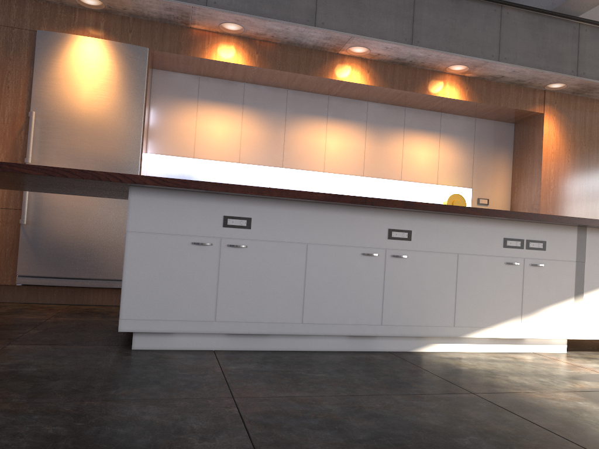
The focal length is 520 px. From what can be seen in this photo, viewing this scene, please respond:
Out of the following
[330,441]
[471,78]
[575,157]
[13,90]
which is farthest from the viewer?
[575,157]

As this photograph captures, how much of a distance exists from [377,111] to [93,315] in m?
3.83

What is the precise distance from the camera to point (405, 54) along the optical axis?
5.34 metres

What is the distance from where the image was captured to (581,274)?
370cm

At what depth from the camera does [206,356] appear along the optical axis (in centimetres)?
283

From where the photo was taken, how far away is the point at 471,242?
3454 mm

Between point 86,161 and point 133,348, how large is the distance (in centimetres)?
245

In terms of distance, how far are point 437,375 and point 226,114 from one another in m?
3.94

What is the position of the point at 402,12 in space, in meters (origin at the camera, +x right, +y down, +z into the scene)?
(0.80, -2.21, 5.12)

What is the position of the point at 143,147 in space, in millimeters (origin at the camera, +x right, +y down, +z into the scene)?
(-1686, -838, 4888)

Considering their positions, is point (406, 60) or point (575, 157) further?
point (575, 157)

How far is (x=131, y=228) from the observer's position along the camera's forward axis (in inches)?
112

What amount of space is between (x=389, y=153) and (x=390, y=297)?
10.6 ft

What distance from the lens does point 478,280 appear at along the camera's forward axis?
347cm

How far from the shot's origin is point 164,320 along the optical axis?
2897mm

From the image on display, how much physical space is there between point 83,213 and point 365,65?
3195mm

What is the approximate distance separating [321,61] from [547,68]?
2448mm

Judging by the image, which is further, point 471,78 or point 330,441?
point 471,78

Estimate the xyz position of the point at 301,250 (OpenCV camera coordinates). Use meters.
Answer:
(-0.12, 0.09, 3.13)

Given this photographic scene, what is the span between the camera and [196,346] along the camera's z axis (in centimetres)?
300

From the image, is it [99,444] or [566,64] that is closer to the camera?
[99,444]

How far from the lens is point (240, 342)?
3072 mm

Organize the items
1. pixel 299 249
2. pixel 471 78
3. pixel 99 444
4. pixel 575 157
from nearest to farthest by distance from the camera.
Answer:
1. pixel 99 444
2. pixel 299 249
3. pixel 471 78
4. pixel 575 157
